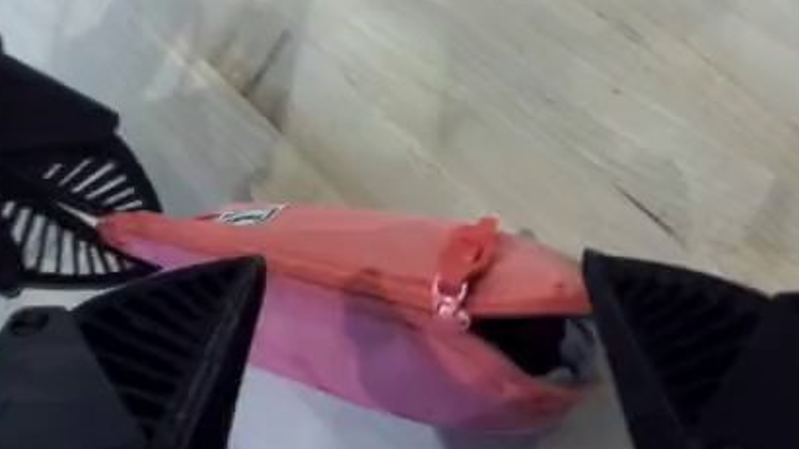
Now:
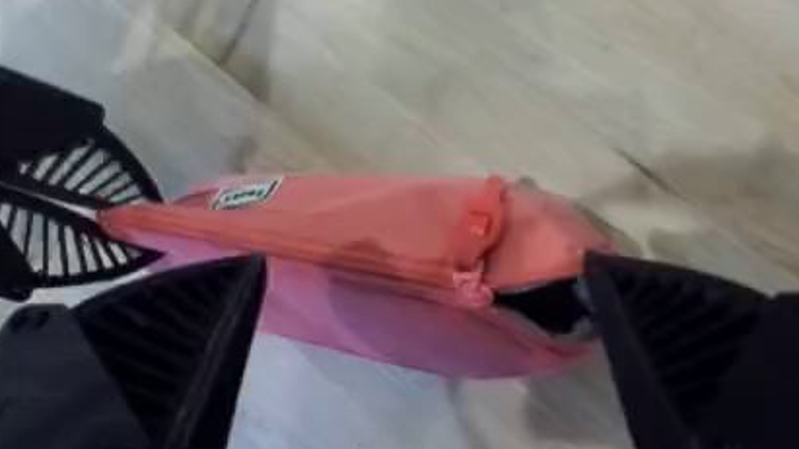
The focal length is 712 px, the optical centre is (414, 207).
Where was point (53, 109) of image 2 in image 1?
[69, 110]
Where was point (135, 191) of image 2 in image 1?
[138, 202]
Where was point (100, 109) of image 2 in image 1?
[115, 117]
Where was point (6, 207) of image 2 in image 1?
[11, 203]
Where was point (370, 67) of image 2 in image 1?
[386, 102]
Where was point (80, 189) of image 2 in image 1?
[85, 194]
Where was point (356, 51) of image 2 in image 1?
[375, 87]
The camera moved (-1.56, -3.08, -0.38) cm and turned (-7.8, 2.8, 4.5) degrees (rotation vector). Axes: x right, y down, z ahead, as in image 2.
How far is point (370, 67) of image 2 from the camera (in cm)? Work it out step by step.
Same point in image 1: (386, 102)
Lens distortion: small
Without the rotation = (386, 102) rotated by (7.8, -2.8, -4.5) degrees = (337, 4)
Parallax in y = 4 − 67 = -63 px
Pixels from centre = 4 − 207 = -203 px
Depth = (focal length × move down − pixels from centre × move ahead) / parallax = (712 × (-3.08) − (-203) × (-0.38)) / (-63) = (-2192.96 − 77.14) / (-63) = -2270.1 / (-63) = 36.0 cm
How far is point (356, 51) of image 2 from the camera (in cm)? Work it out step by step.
Same point in image 1: (375, 87)
Lens distortion: small
Without the rotation = (375, 87) rotated by (7.8, -2.8, -4.5) degrees = (325, -11)
Parallax in y = -11 − 51 = -62 px
Pixels from centre = -11 − 207 = -218 px
Depth = (focal length × move down − pixels from centre × move ahead) / parallax = (712 × (-3.08) − (-218) × (-0.38)) / (-62) = (-2192.96 − 82.84) / (-62) = -2275.8 / (-62) = 36.7 cm
